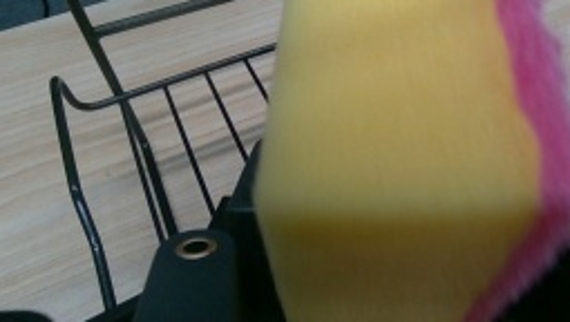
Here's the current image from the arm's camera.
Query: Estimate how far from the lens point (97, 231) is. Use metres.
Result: 0.206 metres
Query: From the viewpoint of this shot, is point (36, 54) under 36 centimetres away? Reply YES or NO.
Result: YES
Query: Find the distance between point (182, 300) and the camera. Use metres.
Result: 0.064 metres
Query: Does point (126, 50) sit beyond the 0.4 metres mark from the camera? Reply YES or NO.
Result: NO
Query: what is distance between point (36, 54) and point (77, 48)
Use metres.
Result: 0.021 metres
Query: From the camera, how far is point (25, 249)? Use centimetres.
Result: 20.4 centimetres
